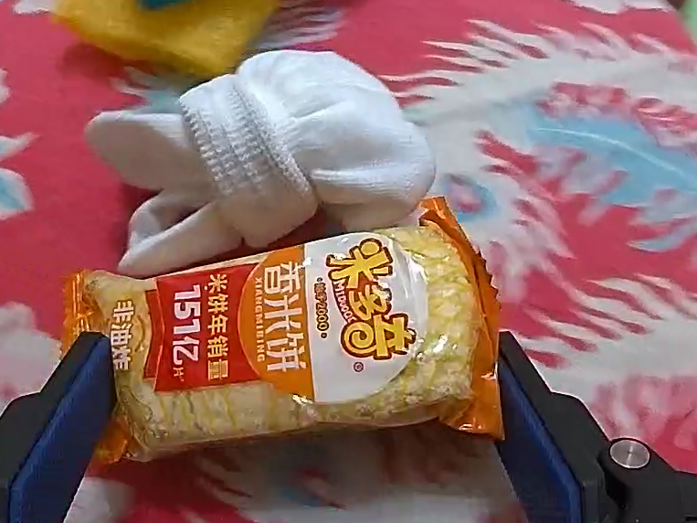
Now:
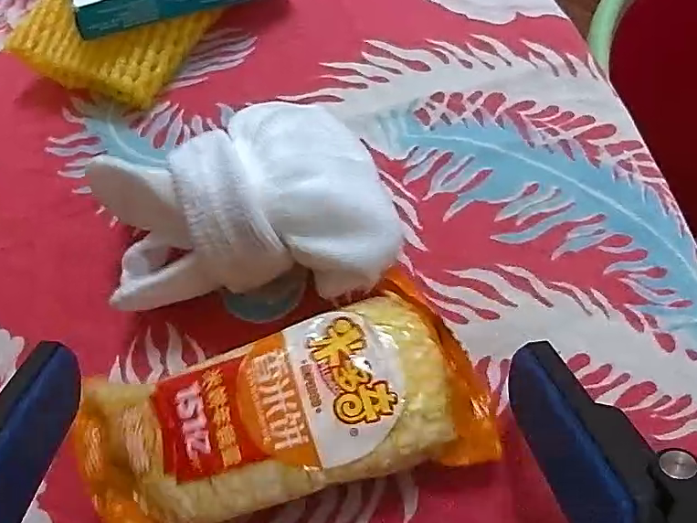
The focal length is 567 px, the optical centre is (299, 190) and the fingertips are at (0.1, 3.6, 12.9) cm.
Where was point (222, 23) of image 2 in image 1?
out of view
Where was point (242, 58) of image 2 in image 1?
[333, 31]
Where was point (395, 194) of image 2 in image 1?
[527, 192]
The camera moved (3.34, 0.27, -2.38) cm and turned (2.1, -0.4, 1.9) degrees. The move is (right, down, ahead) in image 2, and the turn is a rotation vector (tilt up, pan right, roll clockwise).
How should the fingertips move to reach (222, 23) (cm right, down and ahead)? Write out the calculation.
In image 1: out of view, so can't triangulate
Estimated depth: about 23.5 cm
Right of the camera: about -3.3 cm
Down from the camera: about -7.2 cm
From the fingertips = (right, down, depth) - fingertips = (-3.3, -7.2, 23.5) - (0.1, 3.6, 12.9) = (-3.4, -10.8, 10.6) cm
Between the fingers? no
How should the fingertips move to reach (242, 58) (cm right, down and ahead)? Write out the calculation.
In image 1: (333, 31)
Lens distortion: small
Without the rotation = (333, 31) rotated by (-2.1, 0.4, -1.9) degrees = (332, 52)
Parallax in x = 332 - 242 = 90 px
Pixels from centre = 332 - 299 = 33 px
Depth = (focal length * move right - pixels from centre * move ahead) / parallax = (567 * 3.34 - 33 * (-2.38)) / 90 = (1893.78 - (-78.54)) / 90 = 1972.32 / 90 = 21.9 cm
Right of the camera = (x - centre x) * depth / focal length = (242 - 299) * 21.9 / 567 = -2.2 cm
Down from the camera = (y - centre y) * depth / focal length = (58 - 190) * 21.9 / 567 = -5.1 cm
From the fingertips = (right, down, depth) - fingertips = (-2.2, -5.1, 21.9) - (0.1, 3.6, 12.9) = (-2.3, -8.7, 9.0) cm
Between the fingers? no
